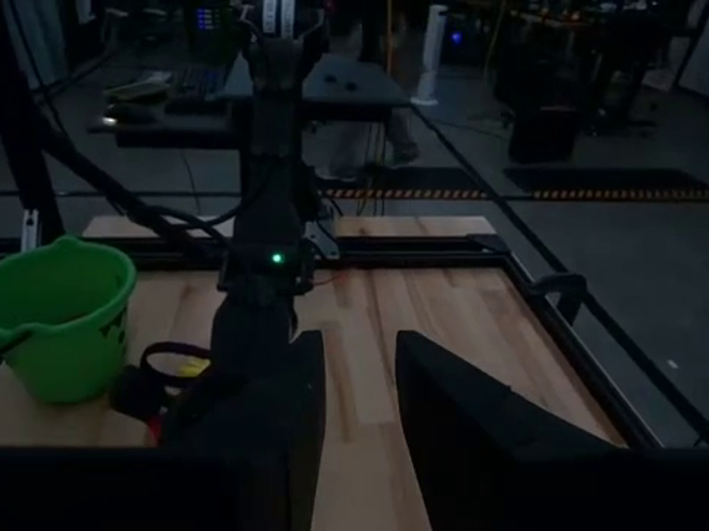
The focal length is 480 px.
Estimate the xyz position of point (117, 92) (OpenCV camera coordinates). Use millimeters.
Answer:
(-620, -454, 1210)

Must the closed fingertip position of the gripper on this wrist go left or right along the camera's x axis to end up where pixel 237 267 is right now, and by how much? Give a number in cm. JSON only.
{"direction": "left", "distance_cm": 10.7}

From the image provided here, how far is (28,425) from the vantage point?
48.3cm

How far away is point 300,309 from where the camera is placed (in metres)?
0.69

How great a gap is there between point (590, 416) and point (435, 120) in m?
4.23

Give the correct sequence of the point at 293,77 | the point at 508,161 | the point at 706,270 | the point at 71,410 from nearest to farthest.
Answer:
the point at 293,77
the point at 71,410
the point at 706,270
the point at 508,161

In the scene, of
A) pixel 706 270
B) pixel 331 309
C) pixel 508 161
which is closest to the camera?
pixel 331 309

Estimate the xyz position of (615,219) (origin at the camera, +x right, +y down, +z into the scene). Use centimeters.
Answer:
(158.5, -28.3, 304.8)

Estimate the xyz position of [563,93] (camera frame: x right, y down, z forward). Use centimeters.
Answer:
(166.8, -138.0, 397.9)

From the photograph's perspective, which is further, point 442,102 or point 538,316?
point 442,102

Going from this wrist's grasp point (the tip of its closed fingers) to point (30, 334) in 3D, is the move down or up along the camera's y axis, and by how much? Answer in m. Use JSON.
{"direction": "down", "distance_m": 0.043}

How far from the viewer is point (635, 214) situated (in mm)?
3132

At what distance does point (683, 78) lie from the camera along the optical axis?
5556 mm

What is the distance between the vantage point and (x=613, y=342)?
2046mm

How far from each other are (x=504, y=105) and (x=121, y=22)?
375.2 cm

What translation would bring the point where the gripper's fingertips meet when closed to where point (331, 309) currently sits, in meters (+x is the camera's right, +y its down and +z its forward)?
(-0.037, 0.045, 0.592)

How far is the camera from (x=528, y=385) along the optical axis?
2.001 feet

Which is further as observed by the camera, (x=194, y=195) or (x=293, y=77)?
(x=194, y=195)

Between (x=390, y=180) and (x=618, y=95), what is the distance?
113.28 inches

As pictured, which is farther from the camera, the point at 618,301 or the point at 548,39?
the point at 548,39

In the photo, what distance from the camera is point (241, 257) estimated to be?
41.9cm

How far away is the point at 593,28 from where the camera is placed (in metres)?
4.46

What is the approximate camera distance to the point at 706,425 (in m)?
1.70

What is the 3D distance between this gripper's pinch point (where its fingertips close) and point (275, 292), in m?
0.26

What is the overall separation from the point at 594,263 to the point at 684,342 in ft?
2.00

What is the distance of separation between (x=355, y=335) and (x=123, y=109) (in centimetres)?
87.9

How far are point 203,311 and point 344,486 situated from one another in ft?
1.05
